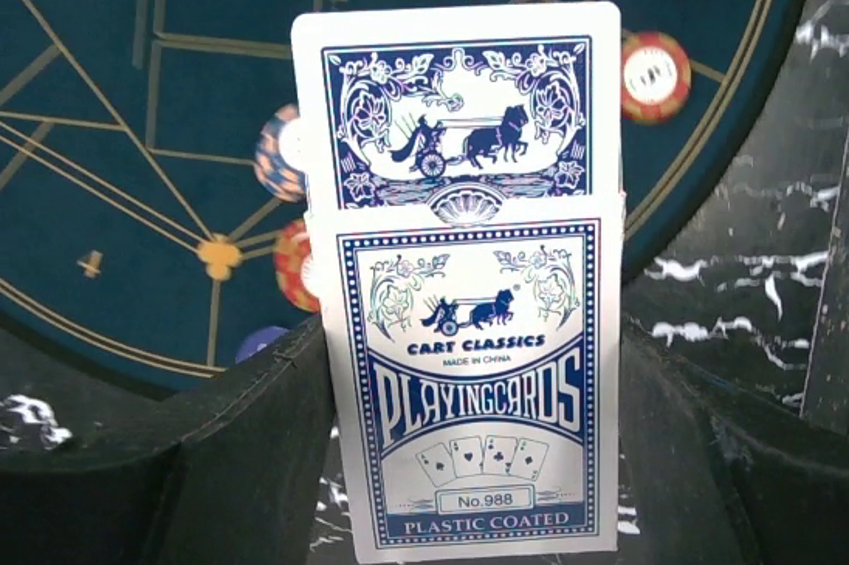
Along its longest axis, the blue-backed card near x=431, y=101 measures six centimetres.
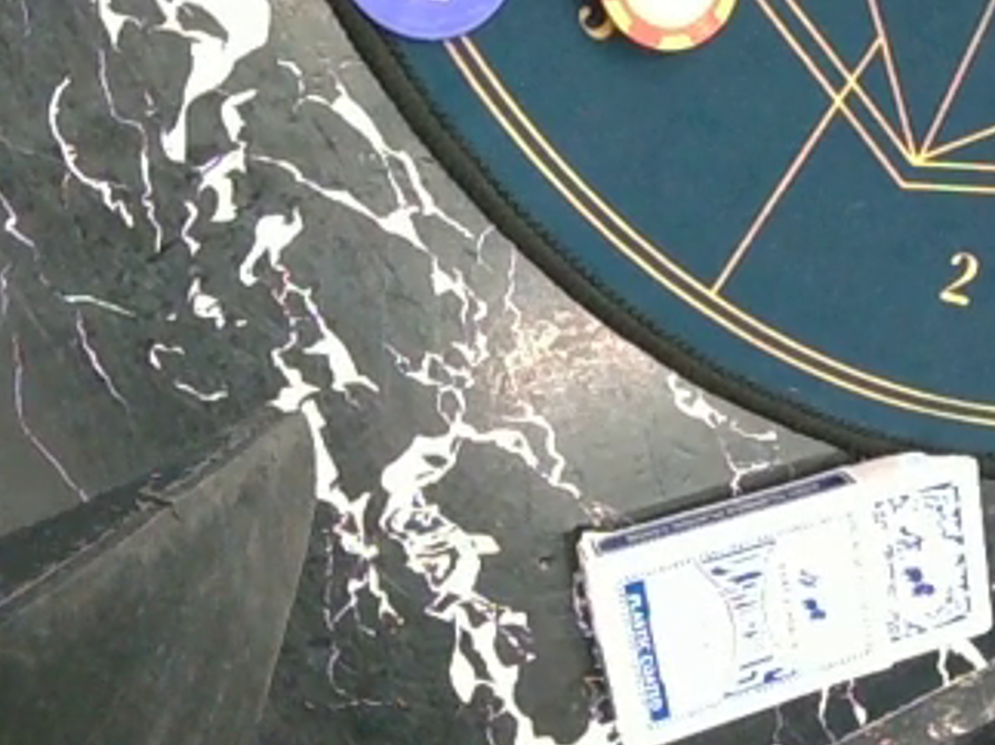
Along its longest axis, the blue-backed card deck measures thirteen centimetres.
